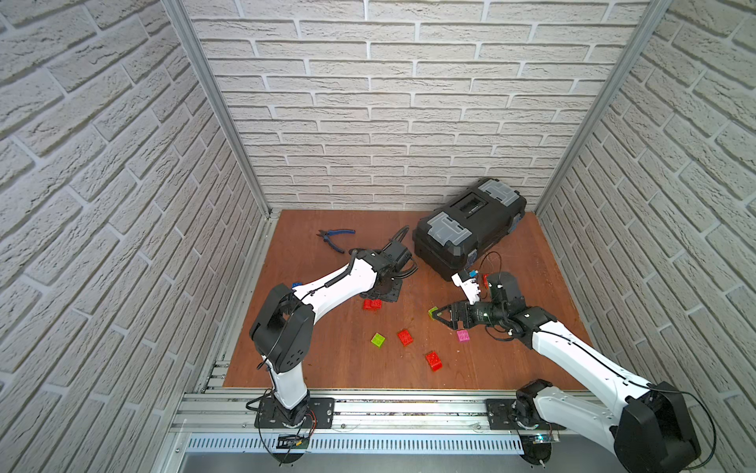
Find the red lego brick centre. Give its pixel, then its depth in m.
(404, 336), 0.878 m
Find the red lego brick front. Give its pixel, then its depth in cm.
(434, 361), 83.2 cm
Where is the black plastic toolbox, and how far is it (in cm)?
(446, 241), 90.5 cm
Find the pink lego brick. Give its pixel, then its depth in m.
(462, 334), 0.881 m
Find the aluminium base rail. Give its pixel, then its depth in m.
(367, 424), 0.748 m
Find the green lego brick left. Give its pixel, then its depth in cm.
(377, 339), 86.8 cm
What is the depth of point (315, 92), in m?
0.89
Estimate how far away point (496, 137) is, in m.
1.01
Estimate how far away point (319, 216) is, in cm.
121.8
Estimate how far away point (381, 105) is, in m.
0.92
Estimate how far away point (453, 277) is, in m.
0.77
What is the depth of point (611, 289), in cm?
86.0
